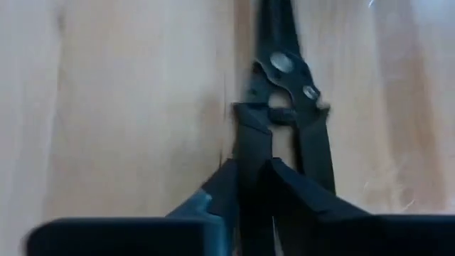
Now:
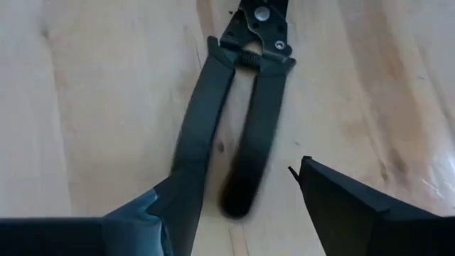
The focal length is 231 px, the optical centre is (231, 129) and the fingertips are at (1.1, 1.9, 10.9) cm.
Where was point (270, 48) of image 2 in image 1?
[300, 98]
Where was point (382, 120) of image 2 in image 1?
[406, 195]
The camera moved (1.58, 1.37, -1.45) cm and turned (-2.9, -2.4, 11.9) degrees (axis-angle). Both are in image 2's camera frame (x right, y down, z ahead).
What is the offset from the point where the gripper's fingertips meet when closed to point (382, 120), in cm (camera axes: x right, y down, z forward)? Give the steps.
In image 1: (406, 195)
Lens distortion: small
Corrected for the turn = (406, 195) rotated by (2.9, 2.4, -11.9) degrees = (429, 145)
Shift in x = 429 - 382 = 47 px
Pixels from centre = 429 - 231 = 198 px
Depth = (focal length * move right - pixels from centre * move ahead) / shift = (231 * 1.58 - 198 * (-1.45)) / 47 = (364.98 - (-287.1)) / 47 = 652.08 / 47 = 13.9 cm
Right of the camera = (x - centre x) * depth / focal length = (382 - 231) * 13.9 / 231 = 9.1 cm
Down from the camera = (y - centre y) * depth / focal length = (120 - 129) * 13.9 / 231 = -0.5 cm
Offset = (right, down, depth) - fingertips = (9.1, -0.5, 13.9) - (1.1, 1.9, 10.9) = (8.0, -2.4, 3.0) cm
Between the fingers? no
